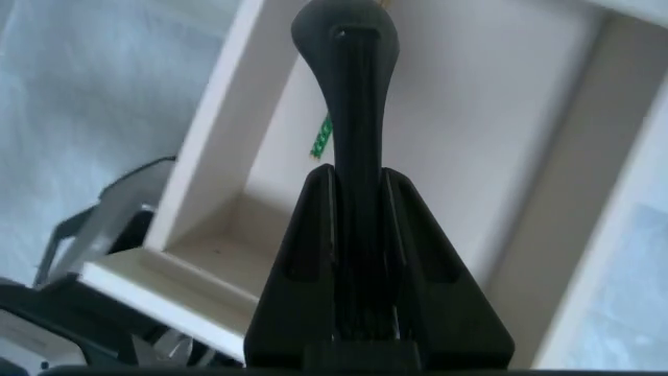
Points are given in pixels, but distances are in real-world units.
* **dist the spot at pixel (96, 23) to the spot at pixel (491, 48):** 999 millimetres.
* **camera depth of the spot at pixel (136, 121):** 895 millimetres.
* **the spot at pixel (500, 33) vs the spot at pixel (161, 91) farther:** The spot at pixel (161, 91).
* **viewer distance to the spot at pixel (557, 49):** 403 millimetres.
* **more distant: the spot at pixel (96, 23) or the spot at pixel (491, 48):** The spot at pixel (96, 23).
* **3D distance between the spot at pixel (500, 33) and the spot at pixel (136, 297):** 479 millimetres.
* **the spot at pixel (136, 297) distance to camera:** 289 millimetres.
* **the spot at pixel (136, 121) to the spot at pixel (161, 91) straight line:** 105 millimetres.
